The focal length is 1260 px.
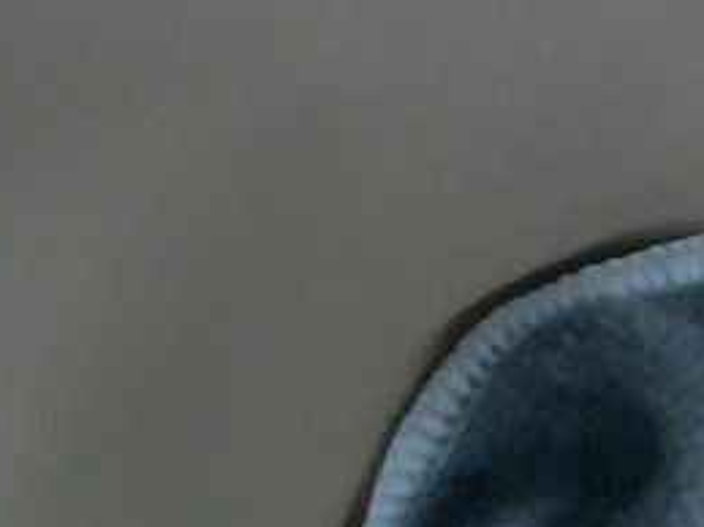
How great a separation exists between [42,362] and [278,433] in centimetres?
3.0

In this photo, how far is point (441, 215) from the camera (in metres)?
0.145

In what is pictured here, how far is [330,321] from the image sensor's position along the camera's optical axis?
14.7 cm

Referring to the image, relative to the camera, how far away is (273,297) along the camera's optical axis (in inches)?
5.66

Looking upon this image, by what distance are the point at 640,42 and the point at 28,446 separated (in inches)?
3.27

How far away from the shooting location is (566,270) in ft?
0.502

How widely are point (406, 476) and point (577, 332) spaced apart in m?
0.027

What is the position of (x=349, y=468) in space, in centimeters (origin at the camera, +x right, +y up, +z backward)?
(0.0, -2.5, -15.7)

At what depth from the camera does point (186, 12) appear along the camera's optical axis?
12.7 cm

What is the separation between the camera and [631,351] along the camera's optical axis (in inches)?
5.83

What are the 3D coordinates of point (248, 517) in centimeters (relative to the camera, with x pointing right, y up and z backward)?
(-1.2, -3.1, -15.6)

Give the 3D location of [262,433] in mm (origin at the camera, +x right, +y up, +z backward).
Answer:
(-11, -20, -151)

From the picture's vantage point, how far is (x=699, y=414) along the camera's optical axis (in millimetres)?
149

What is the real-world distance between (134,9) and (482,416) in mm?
63

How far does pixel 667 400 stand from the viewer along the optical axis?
0.148m

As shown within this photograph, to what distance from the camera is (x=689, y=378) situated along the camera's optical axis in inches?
5.86

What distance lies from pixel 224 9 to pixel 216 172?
18mm

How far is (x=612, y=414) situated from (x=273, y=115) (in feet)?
0.176
